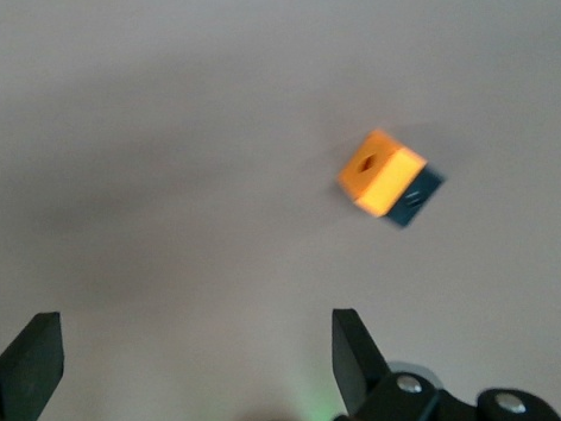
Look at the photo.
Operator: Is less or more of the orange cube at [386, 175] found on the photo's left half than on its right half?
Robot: Less
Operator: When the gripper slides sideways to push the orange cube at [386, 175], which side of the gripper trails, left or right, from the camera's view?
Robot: Left
